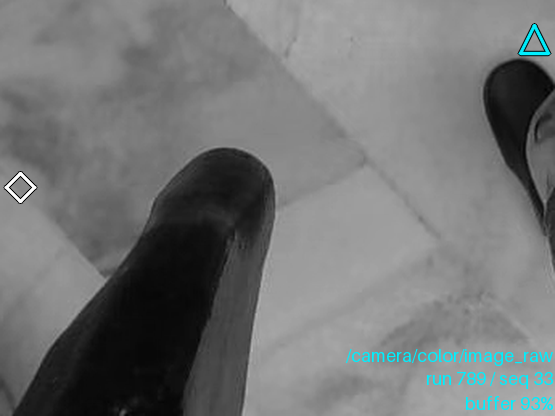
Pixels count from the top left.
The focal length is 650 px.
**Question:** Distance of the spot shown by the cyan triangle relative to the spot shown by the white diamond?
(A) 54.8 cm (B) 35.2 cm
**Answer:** A

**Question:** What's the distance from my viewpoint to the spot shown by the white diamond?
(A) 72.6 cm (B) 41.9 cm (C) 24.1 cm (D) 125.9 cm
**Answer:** A

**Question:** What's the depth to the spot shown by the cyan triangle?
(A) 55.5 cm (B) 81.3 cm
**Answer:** A

